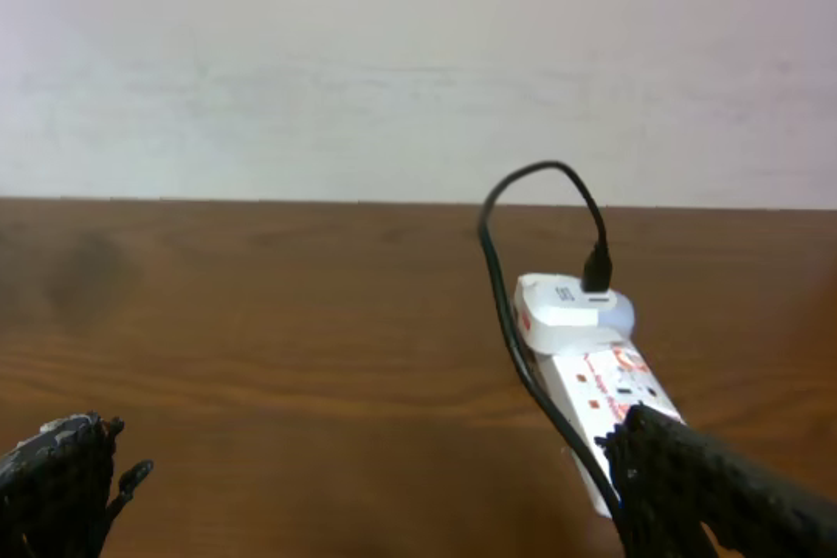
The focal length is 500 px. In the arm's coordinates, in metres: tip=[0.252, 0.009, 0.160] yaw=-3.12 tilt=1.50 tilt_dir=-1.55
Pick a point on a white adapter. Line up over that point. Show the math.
White adapter: at (572, 323)
Going straight down, the gripper lands: below the picture
Error right in the picture ≈ 0.136 m
Error up in the picture ≈ 0.206 m
Picture right, in the arm's axes = (cos(yaw), sin(yaw)) = (cos(-3.12), sin(-3.12)) = (-1.000, -0.022)
Picture up, in the arm's axes = (-sin(yaw), cos(yaw)) = (0.022, -1.000)
Move = error right × picture right + error up × picture up = 0.136 × (-1.000, -0.022) + 0.206 × (0.022, -1.000) = (-0.131, -0.209) m
Goal = tip + move = (0.252, 0.009) + (-0.131, -0.209) = (0.121, -0.200) m
Length of the move = √((-0.131)² + (-0.209)²) = 0.247 m
Lined up to begin with (within 0.02 m)? 0.247 ≥ 0.02, so no
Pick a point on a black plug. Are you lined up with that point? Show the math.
Black plug: at (597, 272)
Going straight down, the gripper lands: below the picture
Error right in the picture ≈ 0.156 m
Error up in the picture ≈ 0.227 m
Picture right, in the arm's axes = (cos(yaw), sin(yaw)) = (cos(-3.12), sin(-3.12)) = (-1.000, -0.022)
Picture up, in the arm's axes = (-sin(yaw), cos(yaw)) = (0.022, -1.000)
Move = error right × picture right + error up × picture up = 0.156 × (-1.000, -0.022) + 0.227 × (0.022, -1.000) = (-0.151, -0.230) m
Goal = tip + move = (0.252, 0.009) + (-0.151, -0.230) = (0.101, -0.221) m
Length of the move = √((-0.151)² + (-0.230)²) = 0.275 m
Lined up (within 0.02 m)? 0.275 ≥ 0.02, so no
